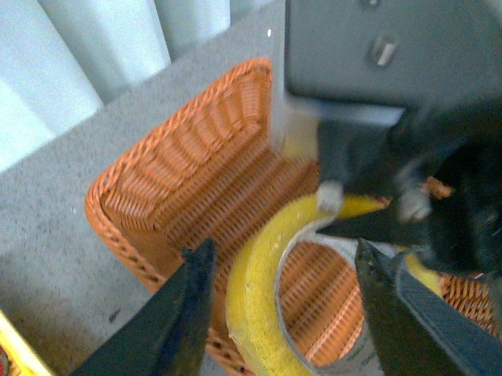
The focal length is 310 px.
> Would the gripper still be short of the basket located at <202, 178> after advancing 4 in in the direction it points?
Yes
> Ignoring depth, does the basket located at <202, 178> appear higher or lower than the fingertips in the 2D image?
Higher
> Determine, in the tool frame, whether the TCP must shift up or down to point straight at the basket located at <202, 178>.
Down
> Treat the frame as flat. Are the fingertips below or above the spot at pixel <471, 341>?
Above
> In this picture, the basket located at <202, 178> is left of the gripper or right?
left
